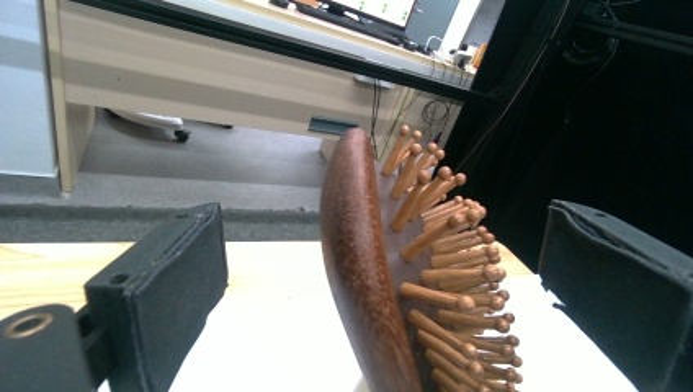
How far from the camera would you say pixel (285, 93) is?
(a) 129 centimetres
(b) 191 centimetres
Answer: a
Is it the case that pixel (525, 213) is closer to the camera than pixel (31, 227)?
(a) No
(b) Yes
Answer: a
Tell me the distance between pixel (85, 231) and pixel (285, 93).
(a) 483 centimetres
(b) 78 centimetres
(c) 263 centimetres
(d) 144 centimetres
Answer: b
